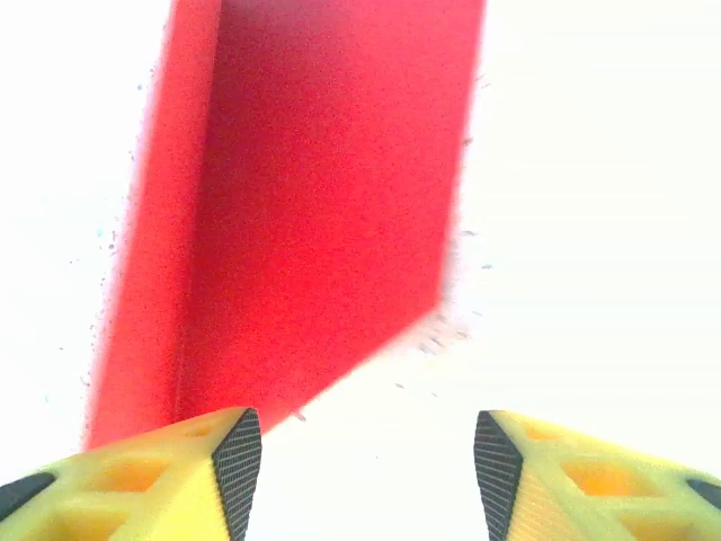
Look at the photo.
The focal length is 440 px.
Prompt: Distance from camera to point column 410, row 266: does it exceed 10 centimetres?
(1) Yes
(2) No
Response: (1) Yes

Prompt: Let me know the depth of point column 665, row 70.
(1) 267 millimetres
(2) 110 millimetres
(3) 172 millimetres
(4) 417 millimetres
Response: (2) 110 millimetres

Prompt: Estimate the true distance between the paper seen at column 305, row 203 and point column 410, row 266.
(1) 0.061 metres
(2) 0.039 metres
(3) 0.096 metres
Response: (2) 0.039 metres

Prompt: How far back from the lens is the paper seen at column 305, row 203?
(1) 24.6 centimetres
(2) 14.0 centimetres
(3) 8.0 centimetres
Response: (2) 14.0 centimetres

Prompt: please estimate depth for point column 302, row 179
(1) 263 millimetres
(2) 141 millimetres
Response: (2) 141 millimetres

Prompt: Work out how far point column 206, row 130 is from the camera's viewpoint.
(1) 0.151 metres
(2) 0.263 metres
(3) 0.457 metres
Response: (1) 0.151 metres

